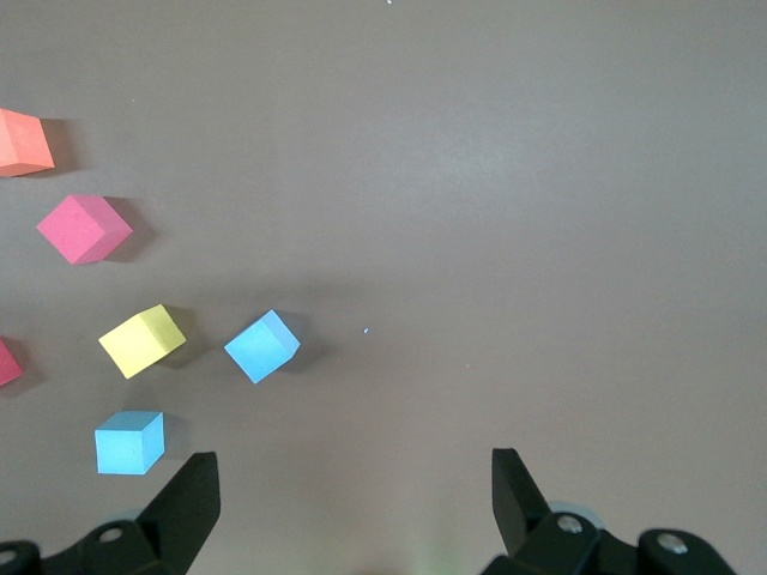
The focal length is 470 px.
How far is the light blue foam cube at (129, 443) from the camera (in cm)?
62.9
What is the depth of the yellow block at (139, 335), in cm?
56.6
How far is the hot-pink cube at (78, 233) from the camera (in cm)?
55.4
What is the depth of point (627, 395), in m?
0.637
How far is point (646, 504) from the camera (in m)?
0.664
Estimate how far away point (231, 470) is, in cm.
65.9
